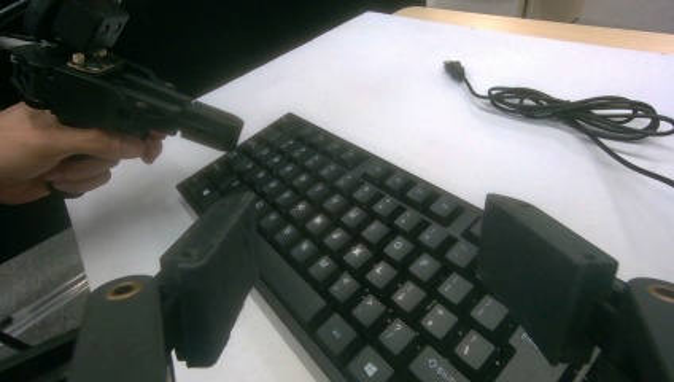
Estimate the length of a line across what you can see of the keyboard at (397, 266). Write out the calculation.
True size ≈ 12.7 cm
Edges: (301, 343), (474, 205)
Size in the image = sqrt((474 - 301)^2 + (343 - 205)^2) = 221 px
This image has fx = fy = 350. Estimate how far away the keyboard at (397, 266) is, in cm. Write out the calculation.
Distance = focal length * true size / size in the image = 350 * 12.7 / 221 = 20.1 cm
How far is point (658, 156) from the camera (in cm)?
23.4
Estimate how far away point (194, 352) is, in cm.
7.0
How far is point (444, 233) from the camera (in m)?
0.197
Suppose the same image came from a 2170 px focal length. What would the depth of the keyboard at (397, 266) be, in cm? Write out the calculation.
Distance = focal length * true size / size in the image = 2170 * 12.7 / 221 = 124.7 cm
